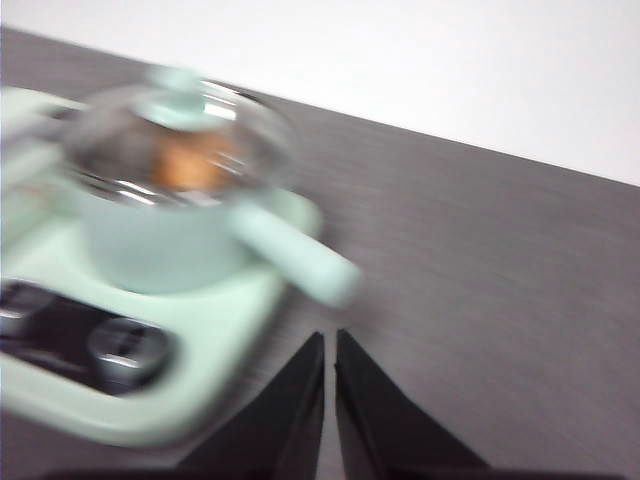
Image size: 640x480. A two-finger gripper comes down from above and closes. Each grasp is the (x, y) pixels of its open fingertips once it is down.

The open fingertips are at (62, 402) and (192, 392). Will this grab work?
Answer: No

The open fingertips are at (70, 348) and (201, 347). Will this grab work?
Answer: Yes

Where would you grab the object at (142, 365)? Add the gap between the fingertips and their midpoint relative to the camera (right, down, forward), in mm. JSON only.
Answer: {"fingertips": [[72, 357], [194, 357]], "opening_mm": 69, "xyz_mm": [-115, 71, 270]}

